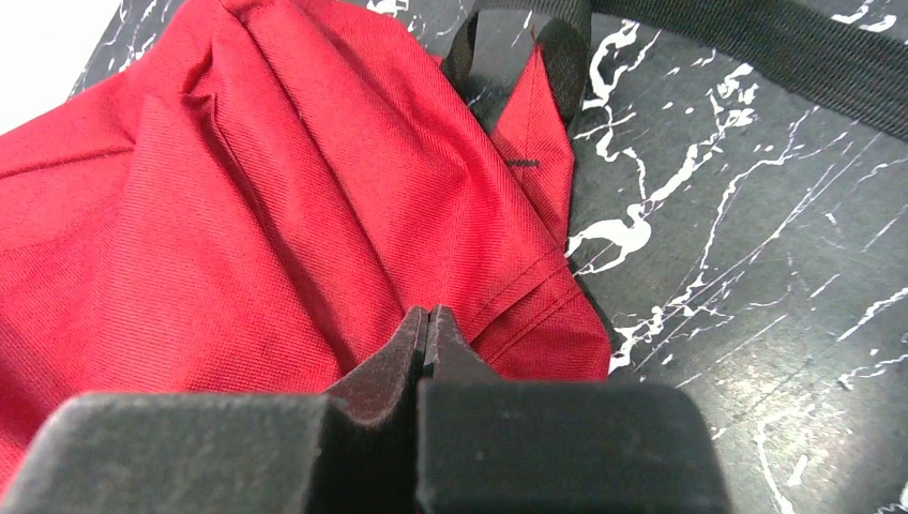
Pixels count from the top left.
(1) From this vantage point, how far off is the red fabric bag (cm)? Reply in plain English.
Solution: Looks like 20.4 centimetres.
